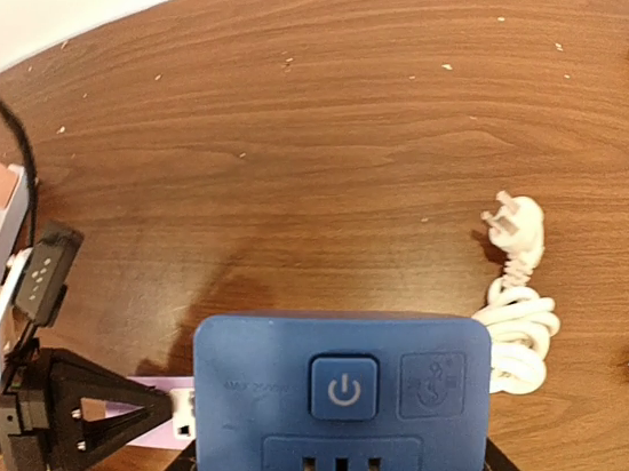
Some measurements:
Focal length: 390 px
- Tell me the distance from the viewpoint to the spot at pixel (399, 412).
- It's roughly 2.7 inches from the lens.
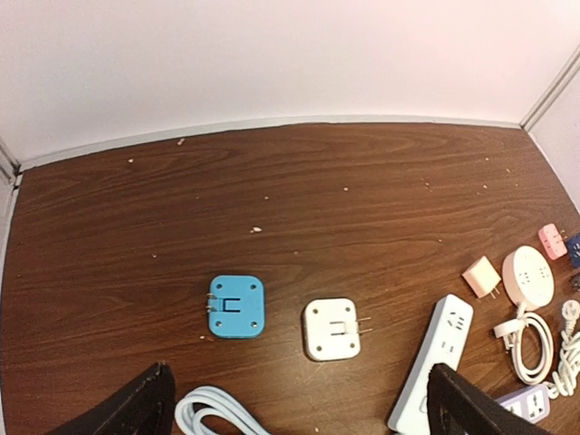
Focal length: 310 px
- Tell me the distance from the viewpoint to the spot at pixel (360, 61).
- It's roughly 16.5 inches from the lens.
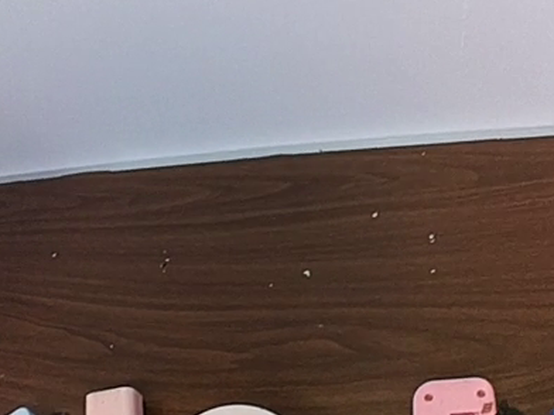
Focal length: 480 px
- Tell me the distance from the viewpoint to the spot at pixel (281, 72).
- It's roughly 19.1 inches from the lens.
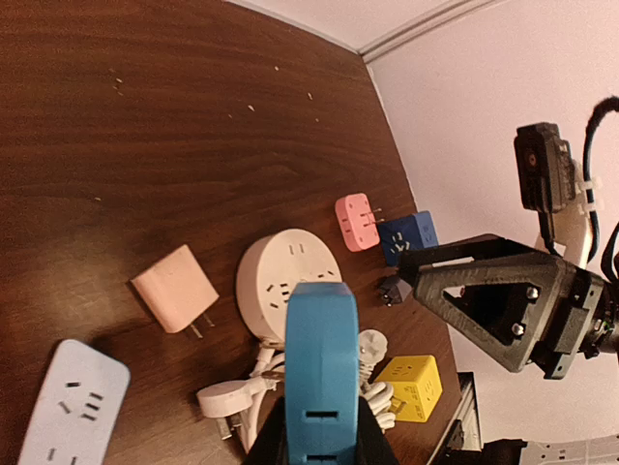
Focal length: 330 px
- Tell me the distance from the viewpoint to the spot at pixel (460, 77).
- It's roughly 20.1 inches from the lens.
